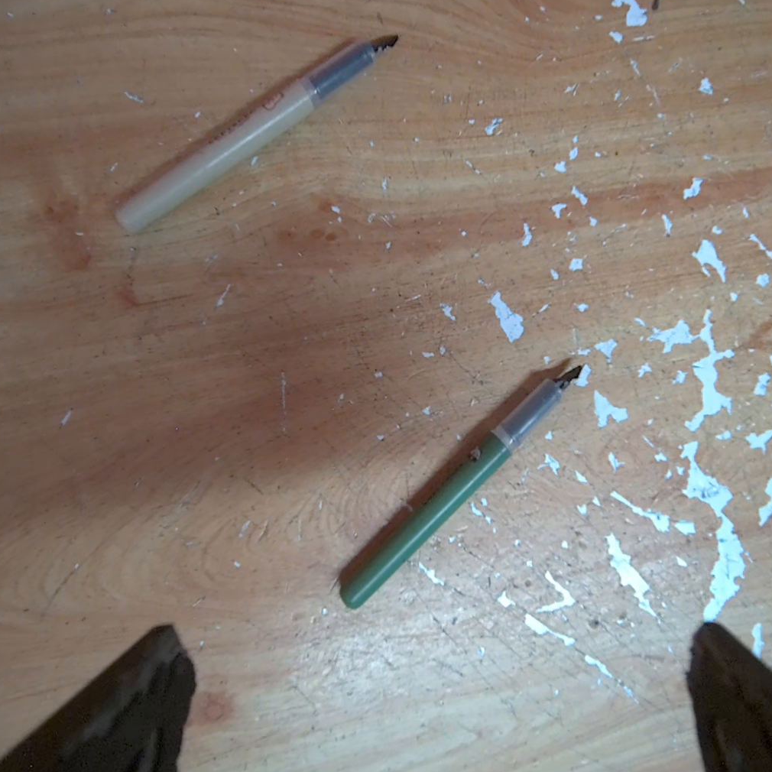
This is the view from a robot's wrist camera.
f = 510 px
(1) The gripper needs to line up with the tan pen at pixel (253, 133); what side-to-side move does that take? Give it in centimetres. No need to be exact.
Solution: left by 6 cm
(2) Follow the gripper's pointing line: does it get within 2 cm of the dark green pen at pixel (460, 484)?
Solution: no
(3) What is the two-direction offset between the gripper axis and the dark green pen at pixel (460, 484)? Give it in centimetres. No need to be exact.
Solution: right by 1 cm, down by 4 cm
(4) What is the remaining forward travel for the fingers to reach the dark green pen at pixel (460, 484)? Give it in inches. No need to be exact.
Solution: 4 in
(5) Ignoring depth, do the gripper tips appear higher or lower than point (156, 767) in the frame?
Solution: higher
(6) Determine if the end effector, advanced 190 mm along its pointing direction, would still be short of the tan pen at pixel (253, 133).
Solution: no
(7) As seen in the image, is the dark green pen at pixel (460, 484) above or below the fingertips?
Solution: above
